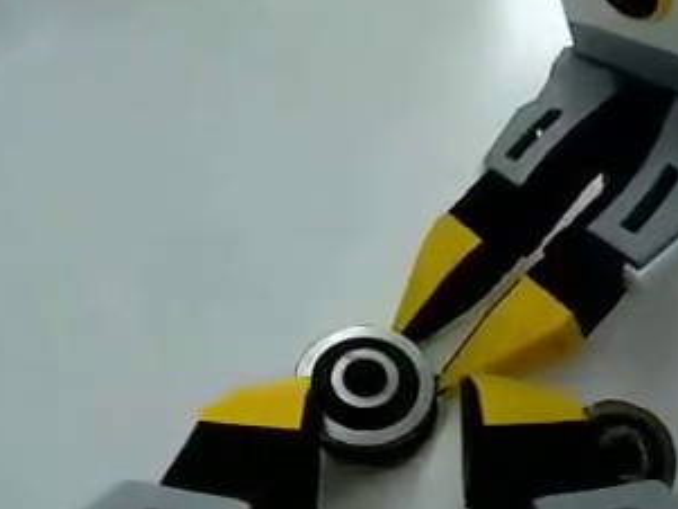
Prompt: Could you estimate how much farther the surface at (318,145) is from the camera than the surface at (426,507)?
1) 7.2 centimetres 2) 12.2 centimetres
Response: 2

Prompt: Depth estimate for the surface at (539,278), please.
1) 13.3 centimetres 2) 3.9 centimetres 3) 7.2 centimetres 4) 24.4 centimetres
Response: 1

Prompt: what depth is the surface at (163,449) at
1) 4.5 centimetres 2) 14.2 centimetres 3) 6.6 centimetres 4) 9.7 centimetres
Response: 2

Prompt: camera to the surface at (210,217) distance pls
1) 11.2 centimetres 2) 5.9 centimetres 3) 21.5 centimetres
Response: 3

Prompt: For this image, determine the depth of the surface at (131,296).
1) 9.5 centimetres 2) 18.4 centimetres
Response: 2

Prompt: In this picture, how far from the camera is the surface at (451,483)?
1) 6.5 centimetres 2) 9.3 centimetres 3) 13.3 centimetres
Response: 3

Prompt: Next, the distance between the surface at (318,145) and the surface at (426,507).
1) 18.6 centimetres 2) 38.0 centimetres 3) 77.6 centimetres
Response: 1

